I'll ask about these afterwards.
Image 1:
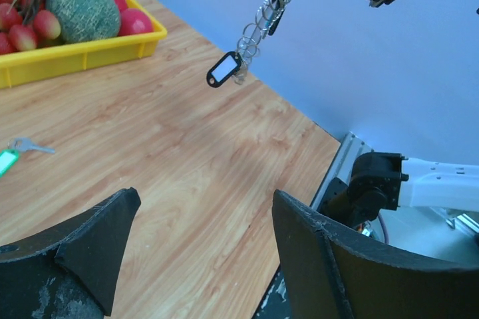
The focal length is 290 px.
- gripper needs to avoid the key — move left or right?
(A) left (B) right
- B
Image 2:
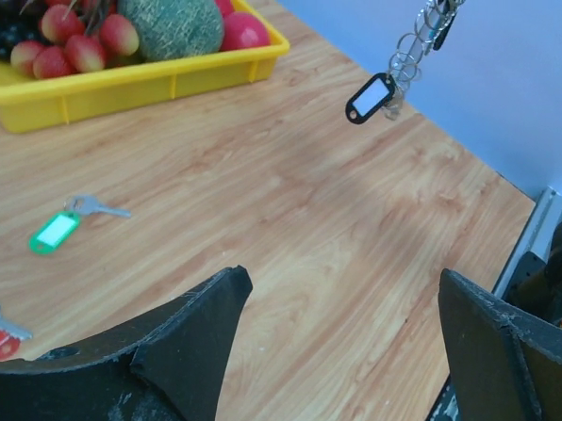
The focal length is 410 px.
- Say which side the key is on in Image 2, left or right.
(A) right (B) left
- B
